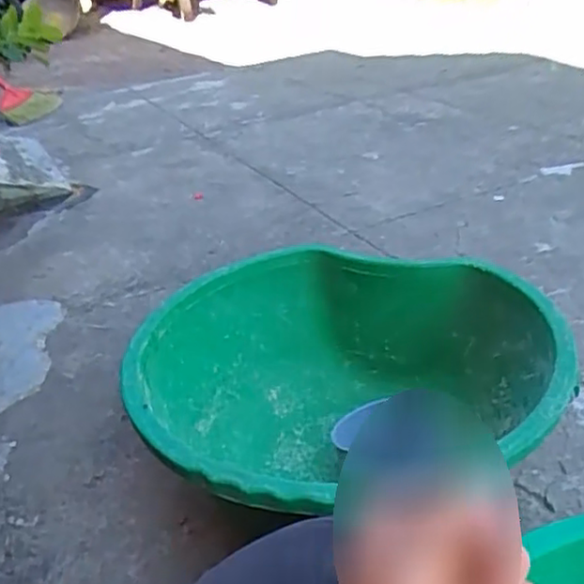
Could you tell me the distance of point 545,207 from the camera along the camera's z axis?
140.5 cm

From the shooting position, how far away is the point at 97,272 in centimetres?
130.5

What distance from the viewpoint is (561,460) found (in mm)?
774

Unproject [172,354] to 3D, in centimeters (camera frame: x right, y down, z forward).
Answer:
(-14.3, 7.5, 78.2)

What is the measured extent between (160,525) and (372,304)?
0.382 m

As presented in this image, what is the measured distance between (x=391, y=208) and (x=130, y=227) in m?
0.597

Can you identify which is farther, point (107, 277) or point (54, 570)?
point (107, 277)

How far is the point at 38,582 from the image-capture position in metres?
0.695

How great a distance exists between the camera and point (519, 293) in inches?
29.67

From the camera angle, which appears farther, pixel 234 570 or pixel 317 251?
pixel 317 251

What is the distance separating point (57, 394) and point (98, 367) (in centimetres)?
8.1

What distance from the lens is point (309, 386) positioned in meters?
0.900

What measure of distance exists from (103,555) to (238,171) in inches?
48.46

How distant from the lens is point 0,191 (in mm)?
1716

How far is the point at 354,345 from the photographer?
900mm

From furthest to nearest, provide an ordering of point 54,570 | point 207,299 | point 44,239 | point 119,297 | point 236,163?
point 236,163
point 44,239
point 119,297
point 207,299
point 54,570

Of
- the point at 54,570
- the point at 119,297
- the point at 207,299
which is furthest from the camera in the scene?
the point at 119,297

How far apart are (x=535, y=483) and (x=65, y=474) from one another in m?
0.582

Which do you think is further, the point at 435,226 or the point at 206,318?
the point at 435,226

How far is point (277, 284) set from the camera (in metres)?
0.887

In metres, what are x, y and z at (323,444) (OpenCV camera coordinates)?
(0.040, 0.196, 0.839)

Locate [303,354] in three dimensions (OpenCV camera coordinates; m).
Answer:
(0.016, 0.086, 0.907)

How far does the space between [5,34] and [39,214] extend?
592 mm
